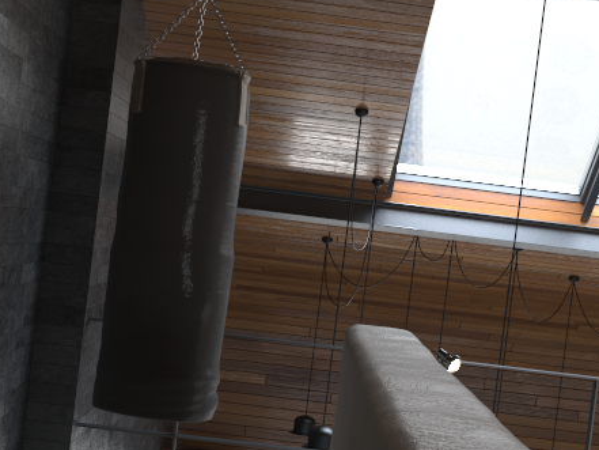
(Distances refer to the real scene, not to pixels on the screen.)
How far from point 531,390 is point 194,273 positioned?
6.26m

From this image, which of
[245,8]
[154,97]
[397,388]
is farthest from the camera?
[245,8]

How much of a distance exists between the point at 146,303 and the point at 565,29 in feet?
12.0

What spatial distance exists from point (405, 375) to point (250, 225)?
19.1 ft

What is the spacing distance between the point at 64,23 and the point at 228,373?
5204mm

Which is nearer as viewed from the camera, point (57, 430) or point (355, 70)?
point (57, 430)

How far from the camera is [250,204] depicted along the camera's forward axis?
25.5ft

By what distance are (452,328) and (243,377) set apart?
5.82 feet

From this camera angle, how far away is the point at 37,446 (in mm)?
5314

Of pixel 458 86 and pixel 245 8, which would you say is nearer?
pixel 245 8

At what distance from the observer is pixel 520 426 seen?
9933 mm

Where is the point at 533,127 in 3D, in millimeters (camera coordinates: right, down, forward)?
(1460, -610, 7491)

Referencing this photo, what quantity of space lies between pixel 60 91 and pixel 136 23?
26.5 inches

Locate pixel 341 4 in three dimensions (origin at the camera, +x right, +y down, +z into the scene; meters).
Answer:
(0.20, -1.03, 5.70)

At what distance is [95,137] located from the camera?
532cm

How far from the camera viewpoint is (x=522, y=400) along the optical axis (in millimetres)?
9933

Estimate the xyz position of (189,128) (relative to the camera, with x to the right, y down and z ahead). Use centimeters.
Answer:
(-38, -33, 422)

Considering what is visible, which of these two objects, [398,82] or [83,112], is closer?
[83,112]

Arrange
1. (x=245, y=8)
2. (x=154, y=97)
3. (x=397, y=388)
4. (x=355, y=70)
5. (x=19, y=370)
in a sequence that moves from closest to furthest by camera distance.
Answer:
(x=397, y=388) → (x=154, y=97) → (x=19, y=370) → (x=245, y=8) → (x=355, y=70)

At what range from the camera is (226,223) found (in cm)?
435

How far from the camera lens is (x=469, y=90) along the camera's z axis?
732cm

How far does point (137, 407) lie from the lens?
13.8 ft

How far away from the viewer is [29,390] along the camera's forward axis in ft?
17.4
